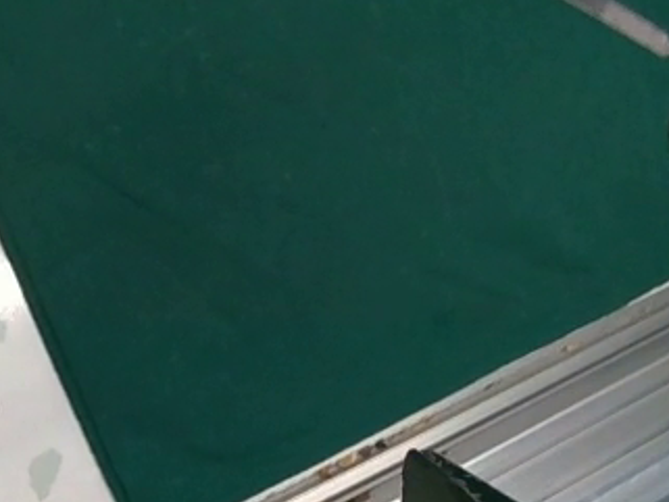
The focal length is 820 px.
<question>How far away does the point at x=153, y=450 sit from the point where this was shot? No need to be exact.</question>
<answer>around 13 inches</answer>
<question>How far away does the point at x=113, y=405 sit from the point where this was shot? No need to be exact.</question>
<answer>around 12 inches</answer>
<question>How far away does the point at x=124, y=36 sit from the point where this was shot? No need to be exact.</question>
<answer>around 11 inches</answer>
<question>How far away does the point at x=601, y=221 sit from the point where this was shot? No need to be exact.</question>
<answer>around 17 inches</answer>
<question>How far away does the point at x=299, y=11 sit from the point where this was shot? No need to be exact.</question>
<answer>around 13 inches</answer>
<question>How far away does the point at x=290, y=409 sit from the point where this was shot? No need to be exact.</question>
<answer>around 14 inches</answer>
